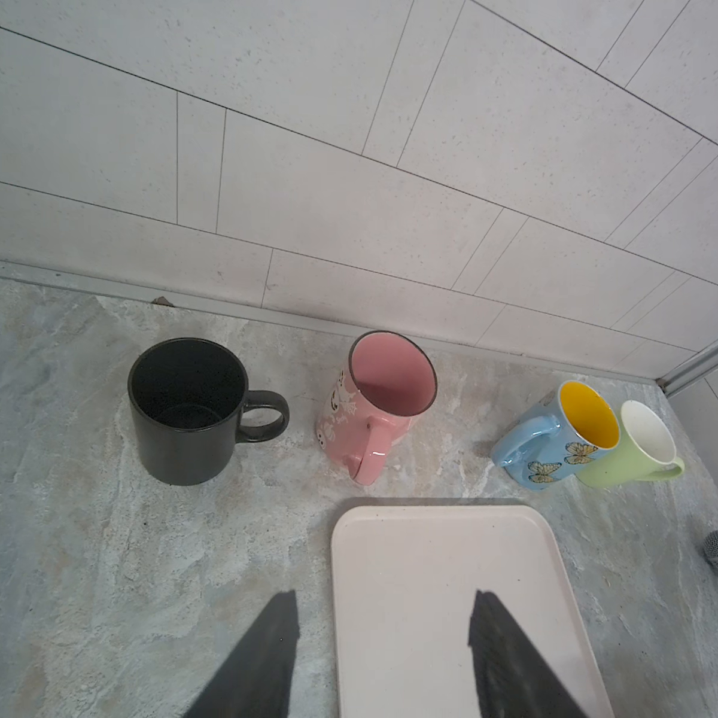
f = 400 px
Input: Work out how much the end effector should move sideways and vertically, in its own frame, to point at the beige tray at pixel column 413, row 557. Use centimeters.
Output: 2.5 cm right / 23.4 cm down
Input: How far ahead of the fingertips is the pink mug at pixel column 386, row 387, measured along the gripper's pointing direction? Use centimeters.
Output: around 30.2 cm
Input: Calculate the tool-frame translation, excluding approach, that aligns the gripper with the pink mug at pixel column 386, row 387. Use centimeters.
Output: 0.2 cm left / 10.9 cm down
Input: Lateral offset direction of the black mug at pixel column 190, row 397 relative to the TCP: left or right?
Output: left
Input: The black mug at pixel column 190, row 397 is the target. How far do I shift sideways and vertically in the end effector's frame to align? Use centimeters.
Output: 17.9 cm left / 9.3 cm down
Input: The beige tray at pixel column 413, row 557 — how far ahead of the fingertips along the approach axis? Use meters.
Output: around 0.211 m
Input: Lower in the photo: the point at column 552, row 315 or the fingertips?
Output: the fingertips
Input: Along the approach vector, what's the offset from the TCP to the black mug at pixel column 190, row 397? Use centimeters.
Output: around 25.6 cm
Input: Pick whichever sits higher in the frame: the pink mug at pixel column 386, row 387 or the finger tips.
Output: the pink mug at pixel column 386, row 387
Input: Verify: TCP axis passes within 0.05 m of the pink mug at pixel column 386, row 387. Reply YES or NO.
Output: NO
